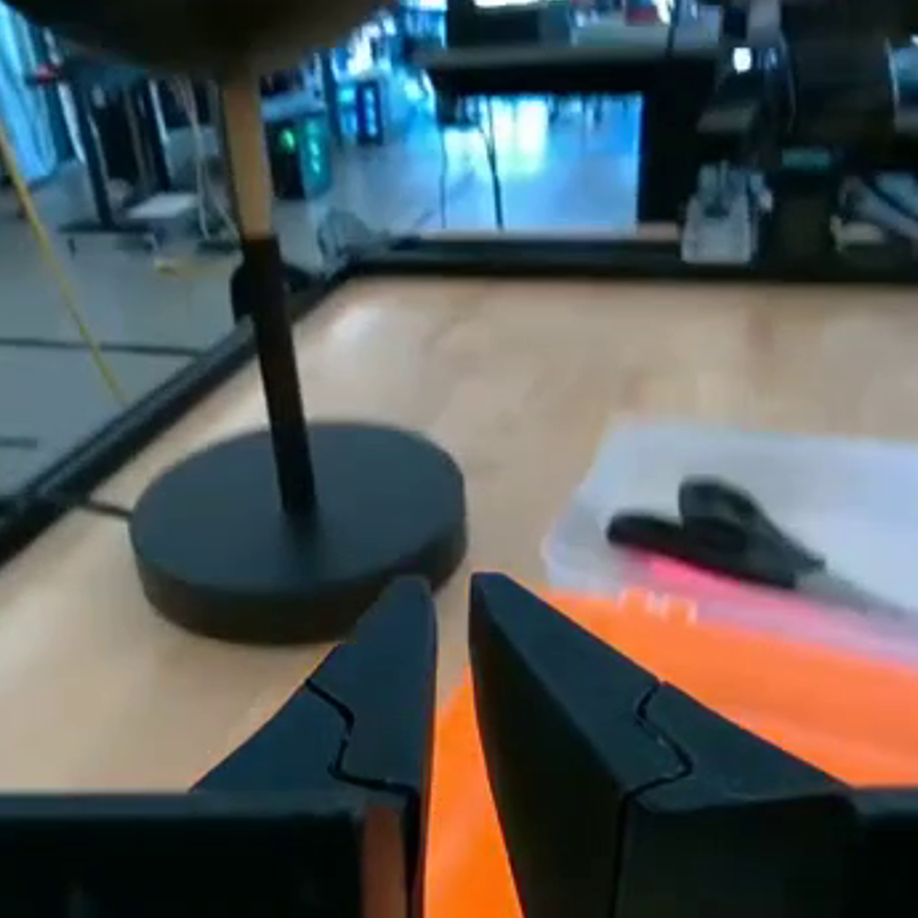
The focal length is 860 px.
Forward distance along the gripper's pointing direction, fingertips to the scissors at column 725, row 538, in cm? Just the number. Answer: 21.7
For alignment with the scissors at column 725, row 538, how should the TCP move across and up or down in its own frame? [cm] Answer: 13.4 to the right / 9.6 down
